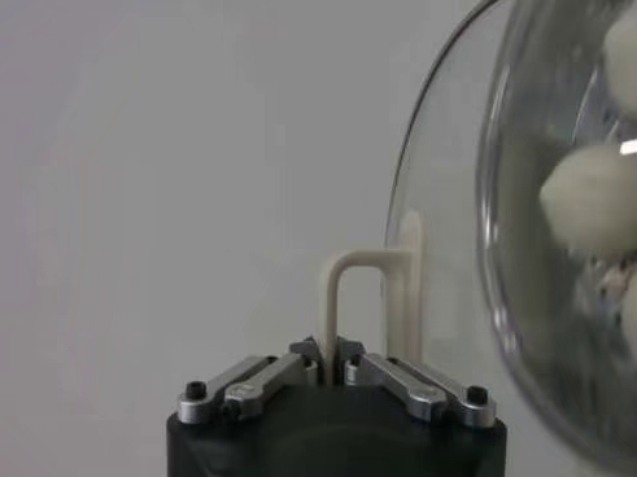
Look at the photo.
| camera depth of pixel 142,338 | 48.2 centimeters. |
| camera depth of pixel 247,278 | 48.9 centimeters. |
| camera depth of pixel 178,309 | 48.5 centimeters. |
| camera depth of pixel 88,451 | 47.4 centimeters. |
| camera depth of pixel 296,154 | 49.7 centimeters. |
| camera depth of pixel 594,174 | 26.8 centimeters. |
